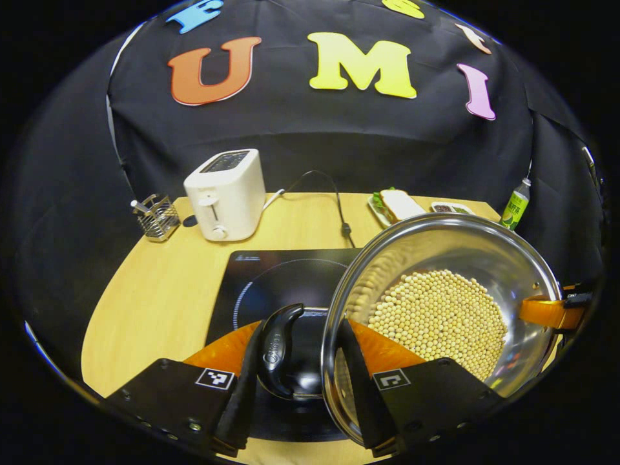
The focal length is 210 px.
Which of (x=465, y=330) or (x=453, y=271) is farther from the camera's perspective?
(x=453, y=271)

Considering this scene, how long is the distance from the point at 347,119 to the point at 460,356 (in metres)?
0.63

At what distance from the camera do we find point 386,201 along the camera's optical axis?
468 mm

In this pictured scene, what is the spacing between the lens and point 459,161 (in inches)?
22.82

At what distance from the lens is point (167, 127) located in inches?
17.40

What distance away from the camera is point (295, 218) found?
1.558ft

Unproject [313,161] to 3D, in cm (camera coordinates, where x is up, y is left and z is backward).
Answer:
(24.0, -1.0, -57.9)

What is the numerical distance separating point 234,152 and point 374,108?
418mm

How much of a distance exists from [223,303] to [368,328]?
0.20 m

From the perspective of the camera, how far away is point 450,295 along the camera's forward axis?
0.553 ft

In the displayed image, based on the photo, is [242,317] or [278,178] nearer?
[242,317]

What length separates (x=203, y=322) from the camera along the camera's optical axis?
251 millimetres

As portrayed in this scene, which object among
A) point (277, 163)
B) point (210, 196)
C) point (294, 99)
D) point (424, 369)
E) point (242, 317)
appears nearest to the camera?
point (424, 369)

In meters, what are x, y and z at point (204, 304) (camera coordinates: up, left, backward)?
(-0.129, 0.167, -0.278)

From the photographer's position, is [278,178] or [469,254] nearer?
[469,254]

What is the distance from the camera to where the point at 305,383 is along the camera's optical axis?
155mm

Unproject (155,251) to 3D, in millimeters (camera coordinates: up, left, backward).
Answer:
(-47, 344, -367)

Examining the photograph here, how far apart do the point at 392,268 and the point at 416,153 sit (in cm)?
58.1

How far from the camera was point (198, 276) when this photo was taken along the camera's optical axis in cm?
32.6

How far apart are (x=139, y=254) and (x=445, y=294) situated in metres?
0.56

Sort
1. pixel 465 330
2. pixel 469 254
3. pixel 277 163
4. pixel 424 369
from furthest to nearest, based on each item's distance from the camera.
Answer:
pixel 277 163 → pixel 469 254 → pixel 465 330 → pixel 424 369

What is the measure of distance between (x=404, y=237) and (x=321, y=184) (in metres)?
0.48

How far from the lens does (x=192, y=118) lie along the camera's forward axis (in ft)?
1.47
